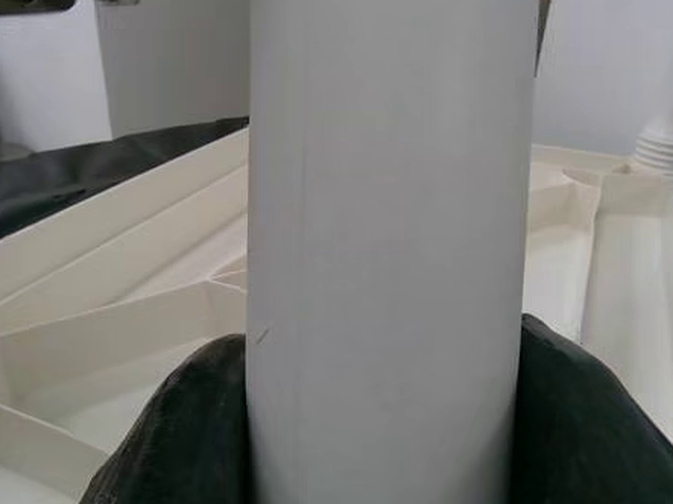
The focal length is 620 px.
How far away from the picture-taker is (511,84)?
0.073 m

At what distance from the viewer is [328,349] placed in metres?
0.067

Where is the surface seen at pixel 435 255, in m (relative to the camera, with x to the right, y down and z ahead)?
(0.011, 0.000, 0.068)

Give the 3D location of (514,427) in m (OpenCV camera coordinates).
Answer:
(0.021, 0.021, 0.073)

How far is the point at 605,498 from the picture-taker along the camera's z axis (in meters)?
0.059

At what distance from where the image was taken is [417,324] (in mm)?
67

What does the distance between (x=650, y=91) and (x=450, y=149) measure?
0.483 metres

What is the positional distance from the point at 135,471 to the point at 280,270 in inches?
1.06

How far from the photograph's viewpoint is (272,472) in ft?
0.225

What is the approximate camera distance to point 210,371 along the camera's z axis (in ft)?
0.241

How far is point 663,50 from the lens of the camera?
0.476 meters

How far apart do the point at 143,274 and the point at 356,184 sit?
290 millimetres

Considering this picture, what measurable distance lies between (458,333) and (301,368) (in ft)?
0.059

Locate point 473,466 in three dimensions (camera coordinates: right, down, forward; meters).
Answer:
(0.016, 0.025, 0.069)

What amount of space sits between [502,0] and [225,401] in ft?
0.183

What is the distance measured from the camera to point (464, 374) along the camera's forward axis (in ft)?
0.226

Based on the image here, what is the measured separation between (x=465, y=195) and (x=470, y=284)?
0.033 ft

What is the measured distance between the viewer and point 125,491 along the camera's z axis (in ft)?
0.192
